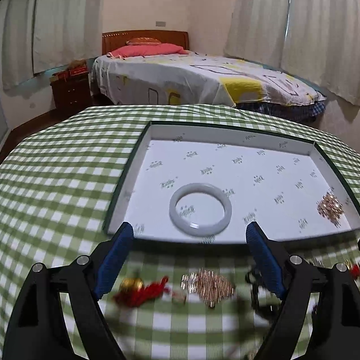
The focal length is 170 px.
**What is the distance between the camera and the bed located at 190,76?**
Approx. 54.2 cm

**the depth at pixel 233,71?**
Approx. 66.0 cm

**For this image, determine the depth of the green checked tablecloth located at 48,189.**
Approx. 20.7 cm

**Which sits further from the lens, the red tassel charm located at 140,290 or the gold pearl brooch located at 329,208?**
The gold pearl brooch

